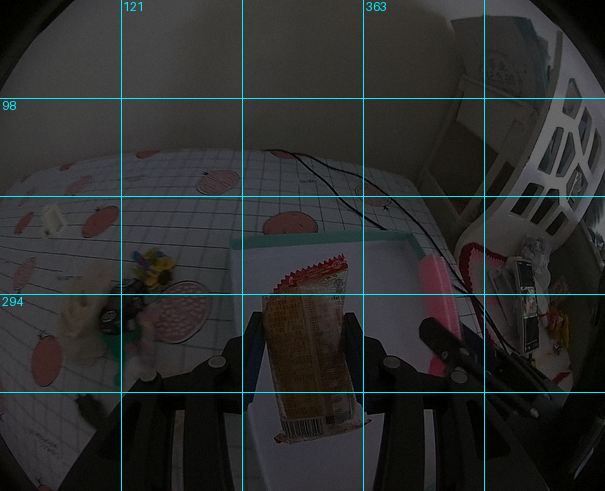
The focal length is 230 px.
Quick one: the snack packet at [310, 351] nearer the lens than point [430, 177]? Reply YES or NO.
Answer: YES
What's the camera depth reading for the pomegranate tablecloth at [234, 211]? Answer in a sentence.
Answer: In this image, the depth of the pomegranate tablecloth at [234, 211] is roughly 11.7 inches.
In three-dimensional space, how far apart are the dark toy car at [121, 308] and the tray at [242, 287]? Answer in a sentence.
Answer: The 3D distance between the dark toy car at [121, 308] and the tray at [242, 287] comes to 4.8 inches.
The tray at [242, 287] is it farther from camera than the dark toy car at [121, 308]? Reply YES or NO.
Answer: YES
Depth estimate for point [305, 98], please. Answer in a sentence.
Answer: Point [305, 98] is at a depth of 15.6 inches.
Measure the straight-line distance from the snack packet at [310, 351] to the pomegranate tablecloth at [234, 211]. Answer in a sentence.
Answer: The real-world distance between the snack packet at [310, 351] and the pomegranate tablecloth at [234, 211] is approximately 9.6 inches.
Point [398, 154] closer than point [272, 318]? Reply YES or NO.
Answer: NO
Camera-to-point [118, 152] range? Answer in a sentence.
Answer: Point [118, 152] has a depth from the camera of 16.6 inches.
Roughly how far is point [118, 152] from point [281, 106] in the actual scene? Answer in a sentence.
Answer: The actual distance between point [118, 152] and point [281, 106] is close to 17.3 inches.
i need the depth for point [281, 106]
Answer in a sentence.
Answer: Point [281, 106] has a depth from the camera of 16.1 inches.
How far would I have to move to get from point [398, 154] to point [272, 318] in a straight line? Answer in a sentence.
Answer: The estimated distance from point [272, 318] to point [398, 154] is 21.3 inches.
